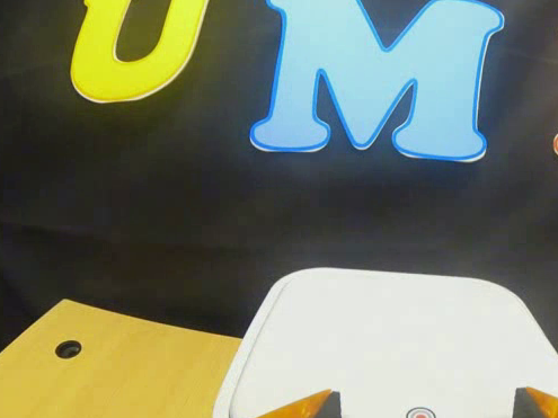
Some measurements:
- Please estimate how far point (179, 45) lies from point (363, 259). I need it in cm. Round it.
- 47 cm
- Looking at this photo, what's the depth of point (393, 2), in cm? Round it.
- 42 cm
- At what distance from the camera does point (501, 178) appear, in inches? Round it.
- 18 in
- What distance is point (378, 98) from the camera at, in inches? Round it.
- 18 in
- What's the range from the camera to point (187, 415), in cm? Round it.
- 44 cm
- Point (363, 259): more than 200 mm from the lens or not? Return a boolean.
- True
